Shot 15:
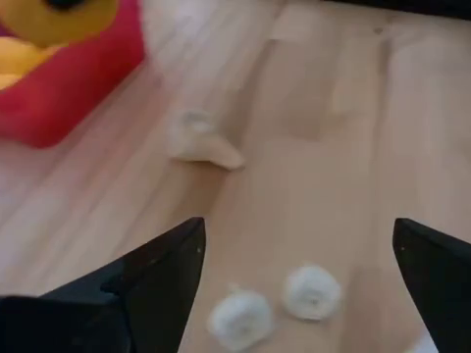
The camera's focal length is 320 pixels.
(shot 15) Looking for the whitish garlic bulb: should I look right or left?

right

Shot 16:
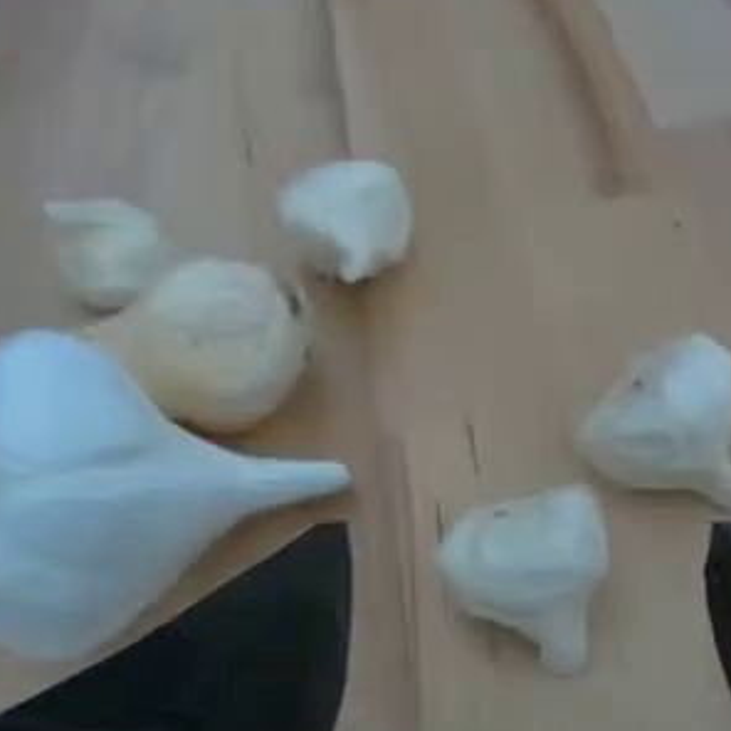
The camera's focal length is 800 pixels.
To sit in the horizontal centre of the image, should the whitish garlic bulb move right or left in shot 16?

left

